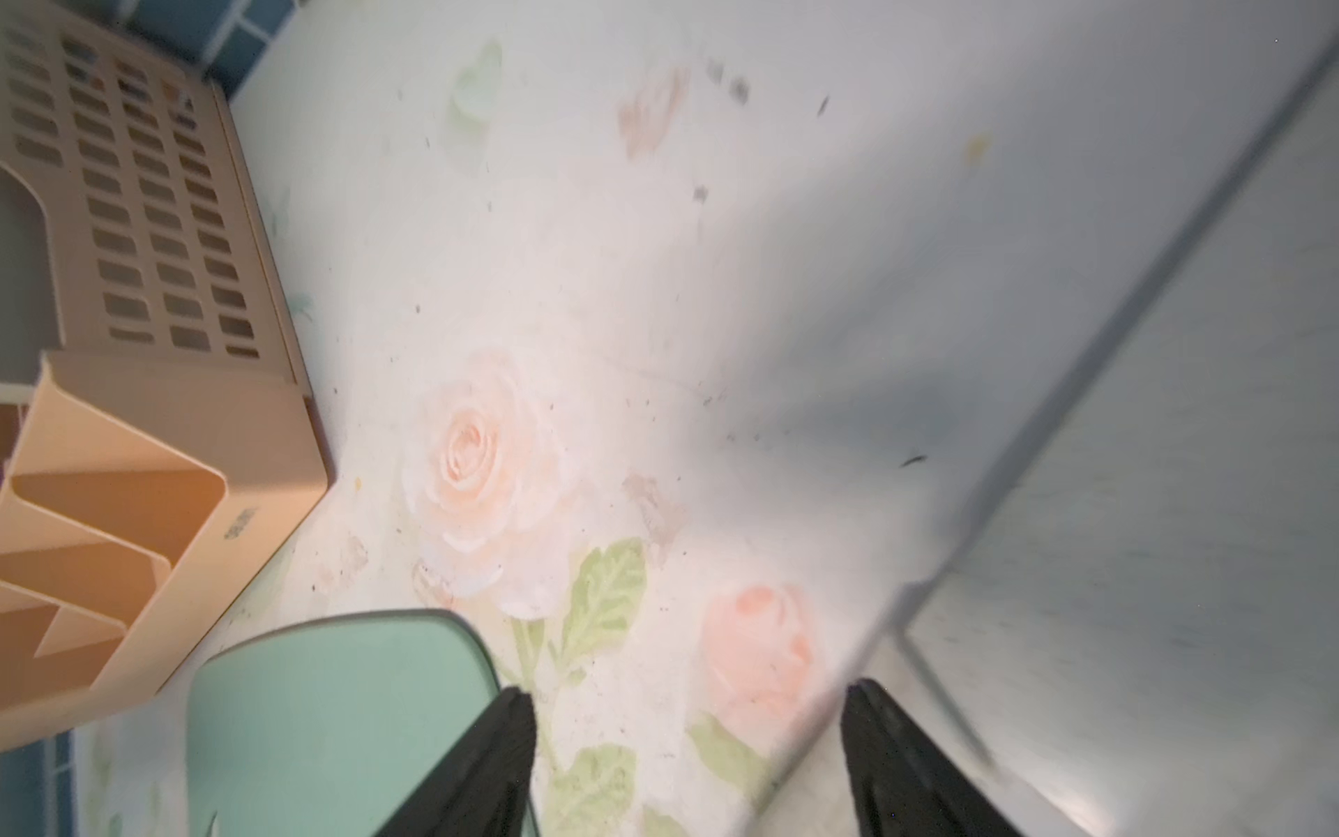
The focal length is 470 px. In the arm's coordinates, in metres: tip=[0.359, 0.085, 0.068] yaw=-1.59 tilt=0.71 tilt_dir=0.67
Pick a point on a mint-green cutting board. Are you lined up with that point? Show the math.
Mint-green cutting board: pixel (328, 713)
Where the gripper would land if it went straight down: (776, 614)
Gap right in the image ≈ -0.256 m
Gap up in the image ≈ -0.090 m
Image right, in the arm's axes = (cos(yaw), sin(yaw)) = (cos(-1.59), sin(-1.59)) = (-0.019, -1.000)
Image up, in the arm's axes = (-sin(yaw), cos(yaw)) = (1.000, -0.019)
Move = gap right × image right + gap up × image up = -0.256 × (-0.019, -1.000) + (-0.090) × (1.000, -0.019) = (-0.085, 0.258) m
Target = tip + move = (0.359, 0.085) + (-0.085, 0.258) = (0.274, 0.343) m
Distance to move = √((-0.085)² + 0.258²) = 0.272 m
Lined up (within 0.02 m)? 0.272 ≥ 0.02, so no
